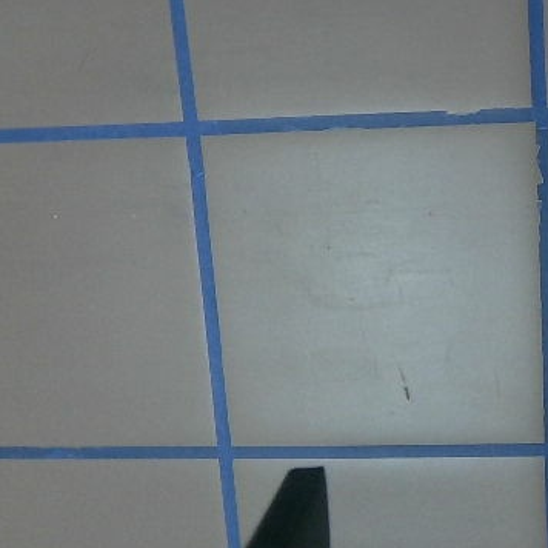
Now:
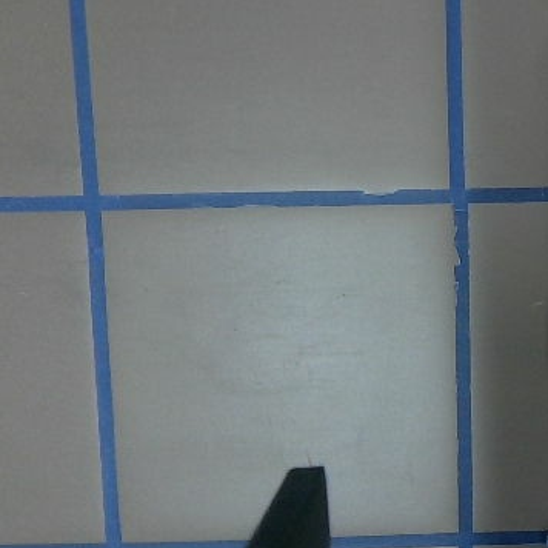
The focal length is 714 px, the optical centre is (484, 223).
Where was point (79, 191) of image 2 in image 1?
[179, 117]
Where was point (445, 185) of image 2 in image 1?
[528, 103]
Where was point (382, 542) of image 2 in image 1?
[471, 450]
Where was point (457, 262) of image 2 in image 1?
[540, 181]
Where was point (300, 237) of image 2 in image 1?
[387, 158]
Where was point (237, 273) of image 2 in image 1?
[329, 194]
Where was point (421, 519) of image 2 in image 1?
[507, 429]
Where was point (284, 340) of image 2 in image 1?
[374, 258]
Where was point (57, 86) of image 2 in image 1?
[155, 17]
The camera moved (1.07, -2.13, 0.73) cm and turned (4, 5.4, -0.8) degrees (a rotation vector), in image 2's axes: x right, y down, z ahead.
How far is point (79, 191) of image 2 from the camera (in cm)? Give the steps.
In image 1: (179, 117)
Lens distortion: small
Corrected for the turn = (179, 117) rotated by (-4, -5.4, 0.8) degrees = (100, 159)
Parallax in y = 159 - 191 = -32 px
Pixels from centre = 159 - 223 = -64 px
Depth = (focal length × move down - pixels from centre × move ahead) / parallax = (714 × (-2.13) - (-64) × 0.73) / (-32) = (-1520.82 - (-46.72)) / (-32) = -1474.1 / (-32) = 46.1 cm
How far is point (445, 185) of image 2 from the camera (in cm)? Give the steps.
In image 1: (528, 103)
Lens distortion: small
Corrected for the turn = (528, 103) rotated by (-4, -5.4, 0.8) degrees = (462, 154)
Parallax in y = 154 - 185 = -31 px
Pixels from centre = 154 - 223 = -69 px
Depth = (focal length × move down - pixels from centre × move ahead) / parallax = (714 × (-2.13) - (-69) × 0.73) / (-31) = (-1520.82 - (-50.37)) / (-31) = -1470.45 / (-31) = 47.4 cm
